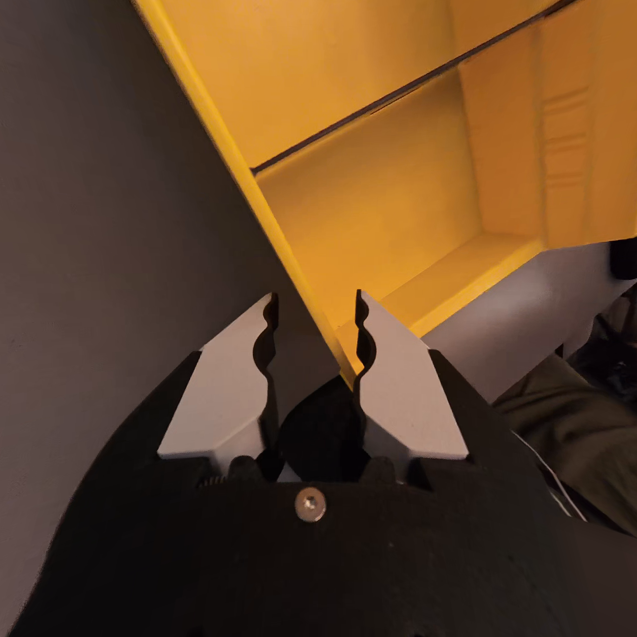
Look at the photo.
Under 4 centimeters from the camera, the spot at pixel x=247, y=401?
no

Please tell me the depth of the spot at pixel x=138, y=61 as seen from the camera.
13.6 centimeters

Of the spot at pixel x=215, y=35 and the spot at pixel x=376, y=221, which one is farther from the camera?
the spot at pixel x=376, y=221

